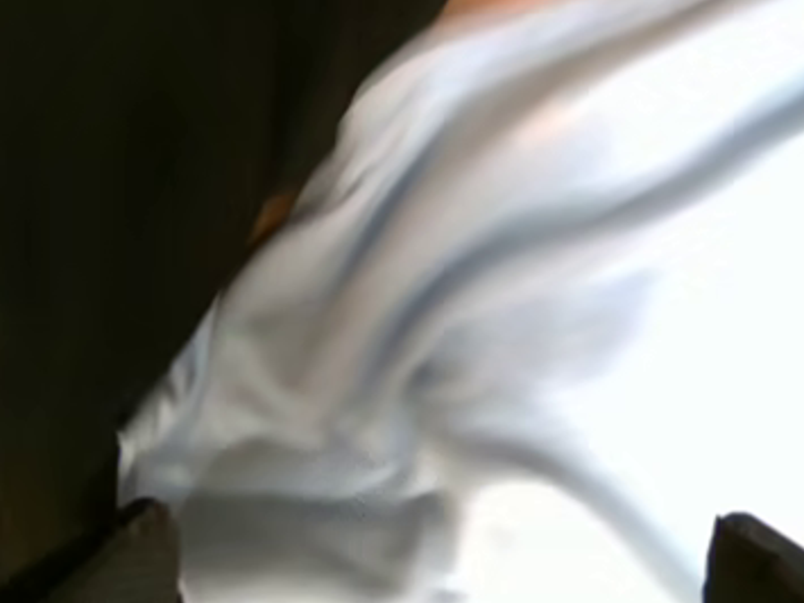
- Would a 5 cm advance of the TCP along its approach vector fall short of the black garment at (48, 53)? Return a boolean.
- True
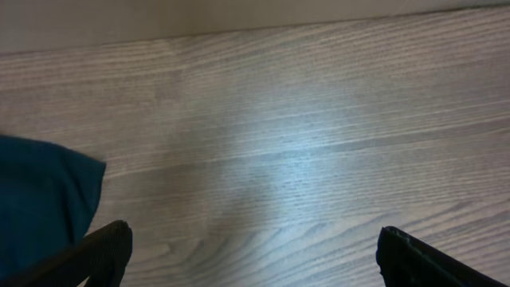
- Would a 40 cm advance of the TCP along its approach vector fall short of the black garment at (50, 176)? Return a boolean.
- False
